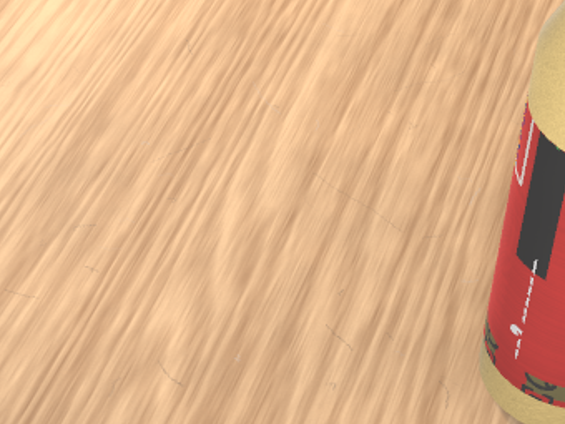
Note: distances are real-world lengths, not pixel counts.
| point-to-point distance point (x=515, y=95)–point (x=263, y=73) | 11.2 centimeters |
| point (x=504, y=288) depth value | 54.7 centimeters |
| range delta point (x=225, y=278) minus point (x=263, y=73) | -9.5 centimeters |
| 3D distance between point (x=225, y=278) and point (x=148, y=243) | 3.6 centimeters |
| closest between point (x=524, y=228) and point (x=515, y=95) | point (x=524, y=228) |
